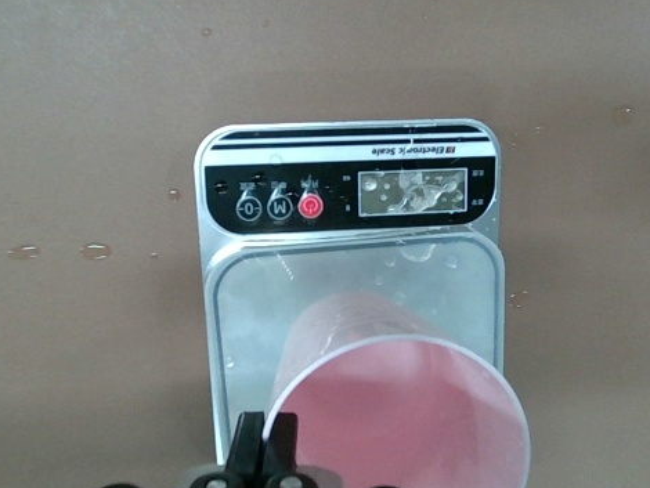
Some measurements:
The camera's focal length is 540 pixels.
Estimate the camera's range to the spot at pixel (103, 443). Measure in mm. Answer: It's 284 millimeters away.
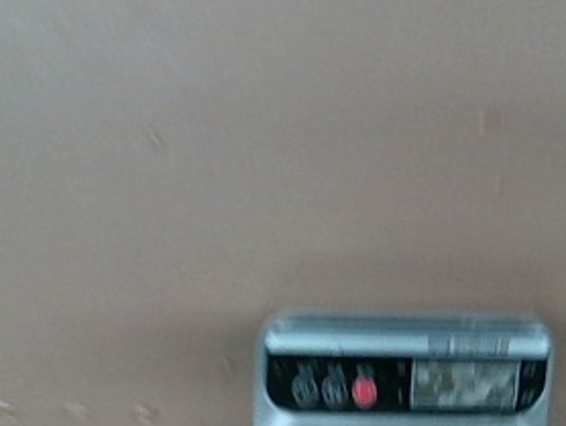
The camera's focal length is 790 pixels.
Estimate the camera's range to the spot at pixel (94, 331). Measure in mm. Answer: It's 382 millimeters away.
